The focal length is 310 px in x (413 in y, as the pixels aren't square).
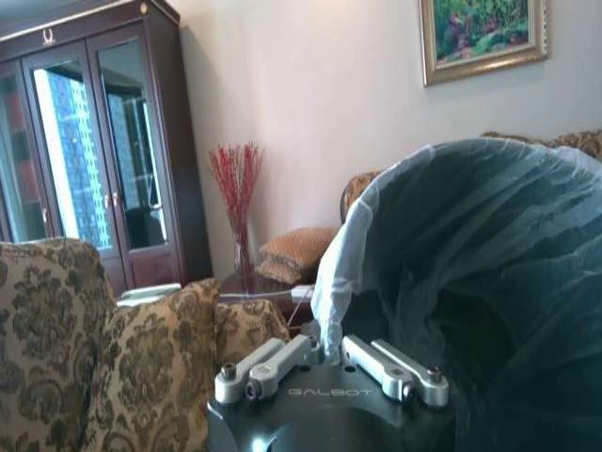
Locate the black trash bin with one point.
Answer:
[470,282]

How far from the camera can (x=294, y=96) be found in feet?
7.540

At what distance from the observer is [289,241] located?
1954mm

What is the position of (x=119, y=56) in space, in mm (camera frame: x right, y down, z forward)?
(-1253, -867, 2036)

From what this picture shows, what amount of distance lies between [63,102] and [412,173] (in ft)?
8.940

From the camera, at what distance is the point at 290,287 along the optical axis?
72.77 inches

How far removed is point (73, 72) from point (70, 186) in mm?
606

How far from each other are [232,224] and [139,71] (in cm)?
98.3

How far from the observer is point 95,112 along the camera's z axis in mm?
2074

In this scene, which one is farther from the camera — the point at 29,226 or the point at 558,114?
the point at 29,226

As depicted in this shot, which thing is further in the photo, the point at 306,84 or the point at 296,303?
the point at 306,84

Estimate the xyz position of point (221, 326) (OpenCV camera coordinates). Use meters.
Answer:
(-0.285, 0.246, 1.027)

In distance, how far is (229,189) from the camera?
2214 millimetres

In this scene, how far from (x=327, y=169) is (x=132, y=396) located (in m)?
1.735

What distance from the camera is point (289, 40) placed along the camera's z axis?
226.5 centimetres

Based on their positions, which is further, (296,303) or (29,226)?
(29,226)

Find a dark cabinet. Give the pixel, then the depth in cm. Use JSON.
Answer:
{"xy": [103, 150], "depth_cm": 209.6}

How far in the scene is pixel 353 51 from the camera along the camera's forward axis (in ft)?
7.258

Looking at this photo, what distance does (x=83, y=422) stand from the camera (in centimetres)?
89.6
